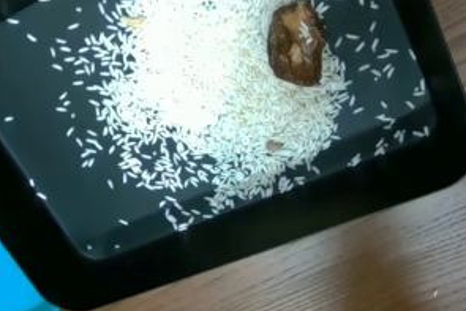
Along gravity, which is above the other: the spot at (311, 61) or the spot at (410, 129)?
The spot at (311, 61) is higher.
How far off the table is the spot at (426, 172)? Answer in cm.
It's 2.0 centimetres up.
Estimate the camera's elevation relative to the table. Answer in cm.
The camera is at 28.1 centimetres.
